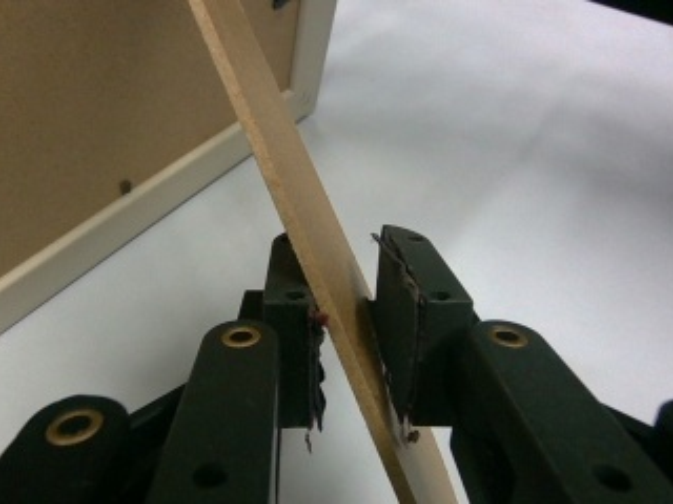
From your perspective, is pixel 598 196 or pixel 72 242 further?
pixel 598 196

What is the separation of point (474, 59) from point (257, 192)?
0.198 metres

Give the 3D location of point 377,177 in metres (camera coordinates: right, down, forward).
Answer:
(0.021, -0.039, 0.244)

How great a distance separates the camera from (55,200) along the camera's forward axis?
155 millimetres

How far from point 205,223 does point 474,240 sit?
0.129 meters

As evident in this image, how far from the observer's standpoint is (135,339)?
0.174 metres

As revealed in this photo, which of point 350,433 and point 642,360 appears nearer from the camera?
point 350,433

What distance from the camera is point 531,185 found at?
0.830ft

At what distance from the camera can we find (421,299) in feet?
0.251

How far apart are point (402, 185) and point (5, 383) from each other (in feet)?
0.642

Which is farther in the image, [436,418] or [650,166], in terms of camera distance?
[650,166]

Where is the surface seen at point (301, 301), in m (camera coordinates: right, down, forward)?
(-0.006, 0.008, 0.075)

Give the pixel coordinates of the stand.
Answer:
(306, 221)

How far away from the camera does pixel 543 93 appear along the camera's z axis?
1.018ft

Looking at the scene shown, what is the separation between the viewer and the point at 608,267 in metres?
0.224

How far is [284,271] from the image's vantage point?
8.5cm

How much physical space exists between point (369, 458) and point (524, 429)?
0.116 meters

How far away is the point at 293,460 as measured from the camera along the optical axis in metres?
0.155
